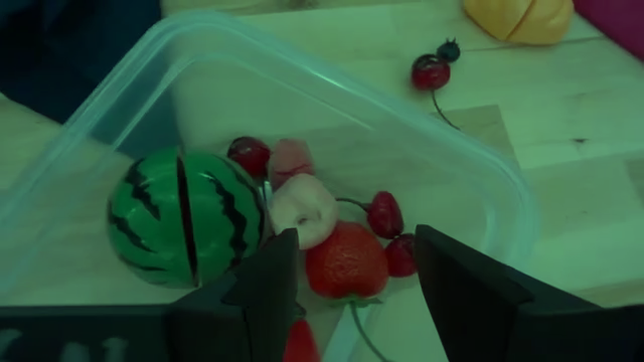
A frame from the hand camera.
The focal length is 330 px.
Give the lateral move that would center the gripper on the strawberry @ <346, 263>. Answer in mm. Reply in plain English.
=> Compared with the fingertips, the strawberry @ <346, 263> sits off to the side by 1mm left.
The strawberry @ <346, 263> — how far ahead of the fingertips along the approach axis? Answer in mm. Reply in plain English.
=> Along the tool axis, the strawberry @ <346, 263> sits beyond the tool tip by 25mm.
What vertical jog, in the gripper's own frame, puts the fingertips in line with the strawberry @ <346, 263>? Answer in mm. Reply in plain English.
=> In the gripper's frame, the strawberry @ <346, 263> sits relative to its pointing line, up or down, at 26mm down.
